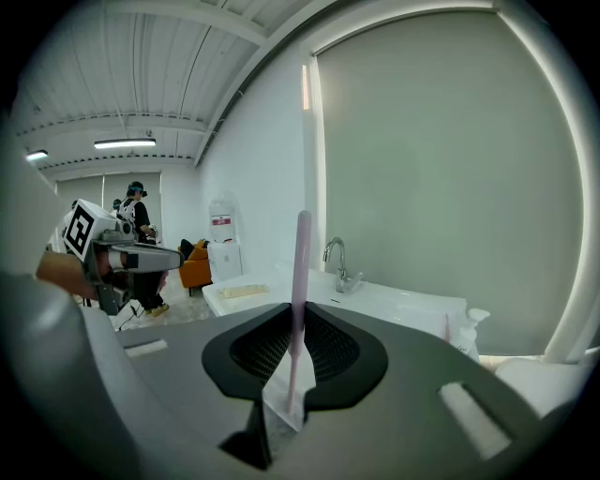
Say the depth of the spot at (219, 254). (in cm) about 132.2 centimetres
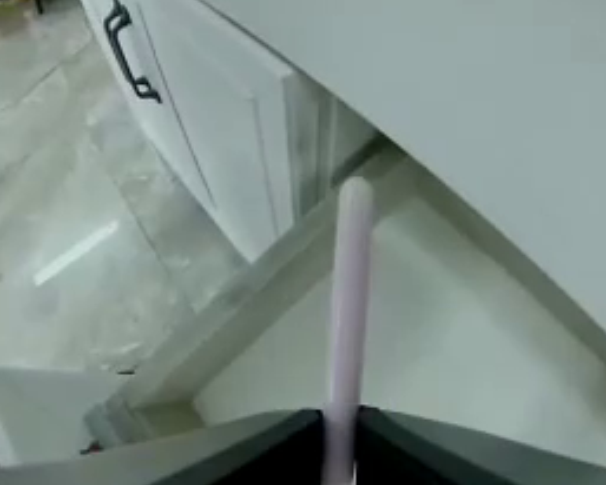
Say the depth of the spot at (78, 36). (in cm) about 131.2 centimetres
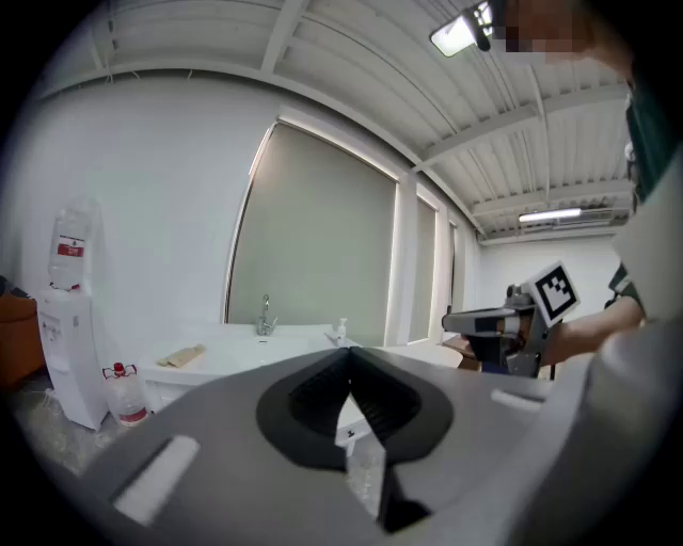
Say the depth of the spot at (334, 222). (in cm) about 138.6 centimetres
